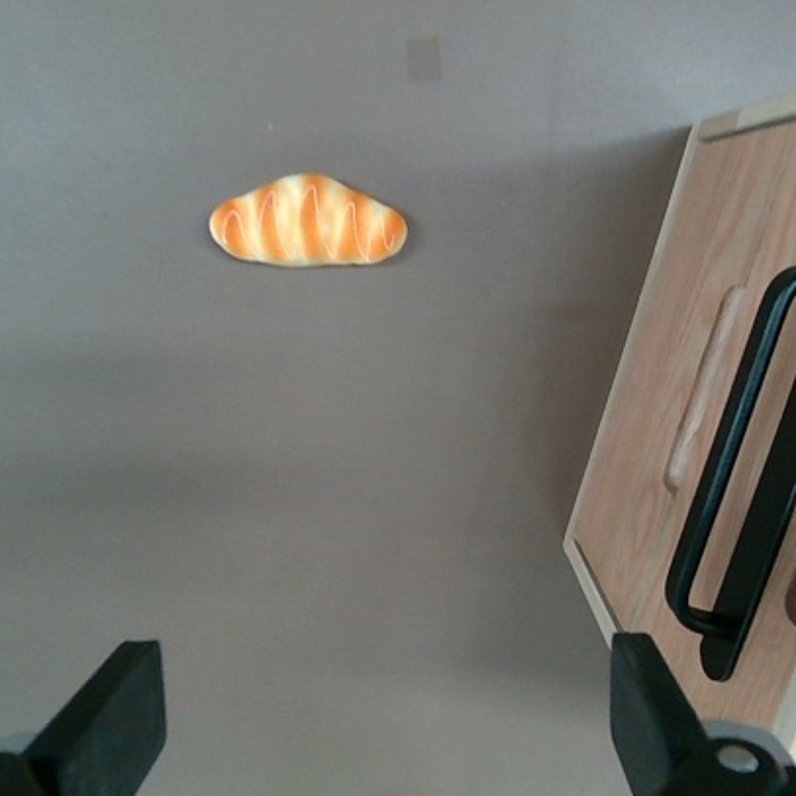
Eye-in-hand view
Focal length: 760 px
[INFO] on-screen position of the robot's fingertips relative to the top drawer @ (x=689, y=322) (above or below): below
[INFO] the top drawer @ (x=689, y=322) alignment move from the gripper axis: 16.9 centimetres right, then 3.0 centimetres up
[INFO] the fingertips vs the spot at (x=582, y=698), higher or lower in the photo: higher
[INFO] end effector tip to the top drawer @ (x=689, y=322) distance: 36.0 centimetres
